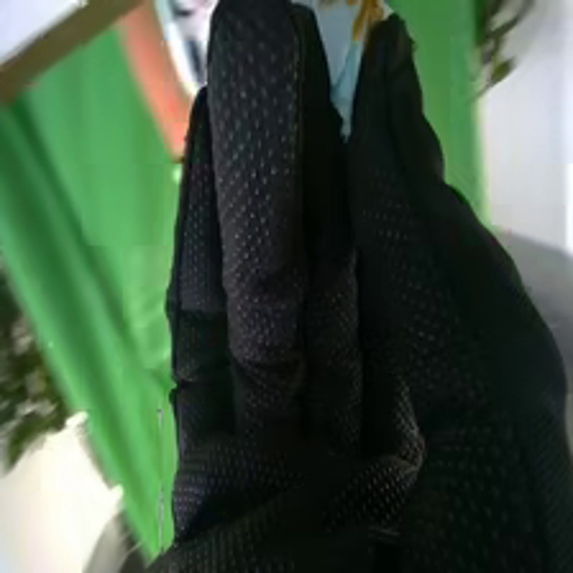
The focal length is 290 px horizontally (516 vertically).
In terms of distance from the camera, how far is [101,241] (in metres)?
1.115

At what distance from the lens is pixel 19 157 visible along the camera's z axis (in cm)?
100.5

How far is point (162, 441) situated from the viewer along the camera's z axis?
1.271 m

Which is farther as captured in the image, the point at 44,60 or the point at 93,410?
the point at 93,410

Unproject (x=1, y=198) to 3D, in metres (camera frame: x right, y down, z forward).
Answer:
(-0.994, -0.167, 0.991)

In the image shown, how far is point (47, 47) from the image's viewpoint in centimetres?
26.6

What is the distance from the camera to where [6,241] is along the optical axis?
1.012m

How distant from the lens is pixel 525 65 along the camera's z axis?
103.34 inches

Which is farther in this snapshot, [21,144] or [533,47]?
[533,47]

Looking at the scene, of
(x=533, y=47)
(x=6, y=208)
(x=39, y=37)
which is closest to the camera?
(x=39, y=37)

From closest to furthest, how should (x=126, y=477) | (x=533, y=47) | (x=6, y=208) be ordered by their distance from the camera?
(x=6, y=208) → (x=126, y=477) → (x=533, y=47)

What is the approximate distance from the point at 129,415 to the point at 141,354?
16.2 centimetres

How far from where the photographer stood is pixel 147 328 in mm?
1193

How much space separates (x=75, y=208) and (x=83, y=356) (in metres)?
0.333

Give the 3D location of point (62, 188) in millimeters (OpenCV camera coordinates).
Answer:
(-838, -201, 1059)

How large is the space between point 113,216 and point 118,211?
0.023 meters

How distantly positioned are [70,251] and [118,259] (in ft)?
0.557

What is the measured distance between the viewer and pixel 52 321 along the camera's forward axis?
110.3 cm

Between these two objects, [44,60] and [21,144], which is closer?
[44,60]

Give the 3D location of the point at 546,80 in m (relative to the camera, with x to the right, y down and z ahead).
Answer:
(2.283, -1.020, 2.552)

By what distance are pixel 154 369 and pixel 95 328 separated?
0.793ft

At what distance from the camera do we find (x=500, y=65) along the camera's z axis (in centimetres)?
271.4

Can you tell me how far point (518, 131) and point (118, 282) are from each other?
3430 millimetres
